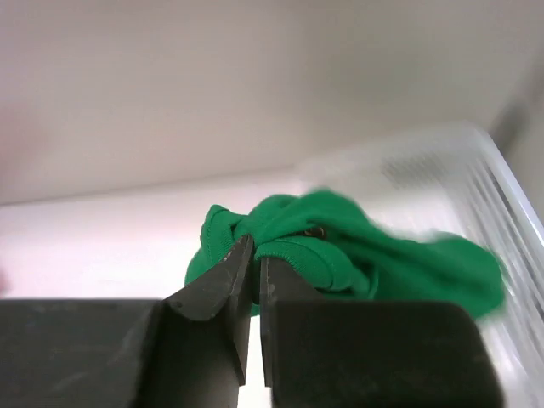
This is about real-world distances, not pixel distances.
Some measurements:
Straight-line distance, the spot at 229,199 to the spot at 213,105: 21.6 cm.
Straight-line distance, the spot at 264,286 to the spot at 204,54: 34.6 cm.
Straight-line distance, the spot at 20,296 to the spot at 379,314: 76.0 cm.
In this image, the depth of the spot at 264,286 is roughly 9.0 cm.
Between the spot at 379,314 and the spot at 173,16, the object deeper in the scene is the spot at 173,16.
